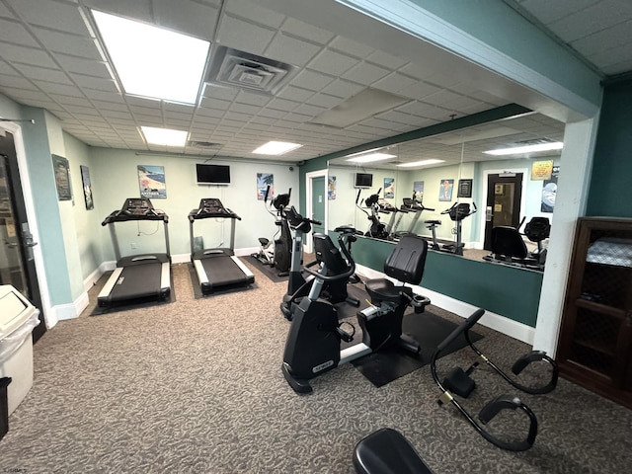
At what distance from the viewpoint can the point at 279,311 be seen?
11.4ft

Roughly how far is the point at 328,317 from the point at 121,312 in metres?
3.03

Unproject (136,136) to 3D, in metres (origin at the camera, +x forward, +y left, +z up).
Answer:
(4.15, 2.92, 1.63)

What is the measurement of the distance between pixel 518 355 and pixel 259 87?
3.57 meters

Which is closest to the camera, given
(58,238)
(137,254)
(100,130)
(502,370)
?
(502,370)

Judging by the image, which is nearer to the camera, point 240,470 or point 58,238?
point 240,470

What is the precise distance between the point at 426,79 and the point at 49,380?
4.09 metres

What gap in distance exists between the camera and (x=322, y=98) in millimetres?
2588

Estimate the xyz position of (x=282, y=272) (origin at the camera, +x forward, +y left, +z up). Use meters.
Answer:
(5.07, 0.66, -0.70)

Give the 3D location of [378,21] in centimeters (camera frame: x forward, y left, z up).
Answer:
(95, -23, 80)

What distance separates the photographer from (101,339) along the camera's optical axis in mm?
2783

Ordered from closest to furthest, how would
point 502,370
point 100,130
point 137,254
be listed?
1. point 502,370
2. point 100,130
3. point 137,254

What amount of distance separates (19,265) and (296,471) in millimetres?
3408

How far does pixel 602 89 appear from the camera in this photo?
82.1 inches

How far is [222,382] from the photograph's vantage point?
2.15 meters

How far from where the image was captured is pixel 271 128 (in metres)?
3.72

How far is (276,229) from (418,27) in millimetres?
6318

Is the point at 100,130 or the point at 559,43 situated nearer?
the point at 559,43

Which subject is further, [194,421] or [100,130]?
[100,130]

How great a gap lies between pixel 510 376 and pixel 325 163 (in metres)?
5.00

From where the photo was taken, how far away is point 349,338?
216cm

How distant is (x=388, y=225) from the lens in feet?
16.2

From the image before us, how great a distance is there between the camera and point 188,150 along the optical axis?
5293 mm
